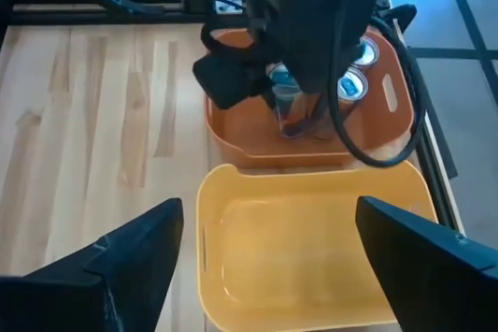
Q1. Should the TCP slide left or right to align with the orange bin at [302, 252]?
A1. right

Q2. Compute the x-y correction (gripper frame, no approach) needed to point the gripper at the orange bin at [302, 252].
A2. 66 millimetres right / 219 millimetres down

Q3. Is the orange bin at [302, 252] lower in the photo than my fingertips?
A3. yes

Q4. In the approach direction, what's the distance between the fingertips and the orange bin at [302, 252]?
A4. 268 millimetres

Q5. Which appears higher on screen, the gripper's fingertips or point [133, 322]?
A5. the gripper's fingertips

